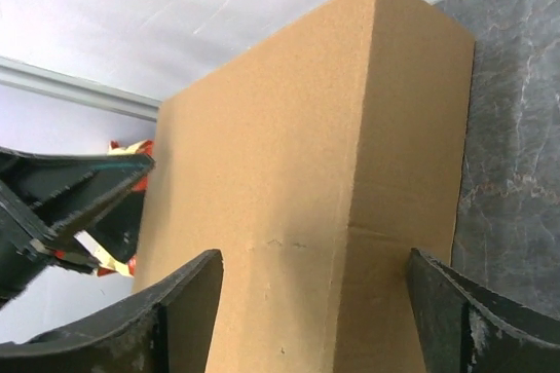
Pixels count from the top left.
What's the along-axis gap between the gripper tips and the box near (310, 158)? Answer: 34 mm
